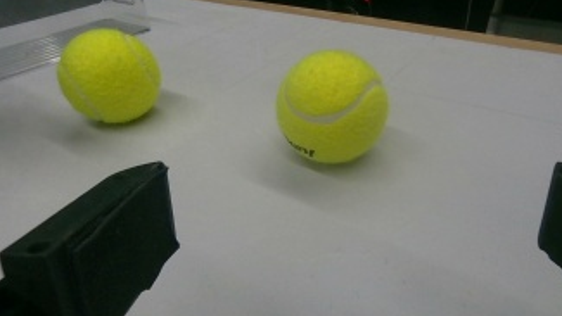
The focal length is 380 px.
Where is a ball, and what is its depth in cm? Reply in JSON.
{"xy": [331, 97], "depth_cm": 19.5}
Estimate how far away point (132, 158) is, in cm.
24.6
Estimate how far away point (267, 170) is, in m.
0.235
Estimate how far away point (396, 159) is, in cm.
24.3
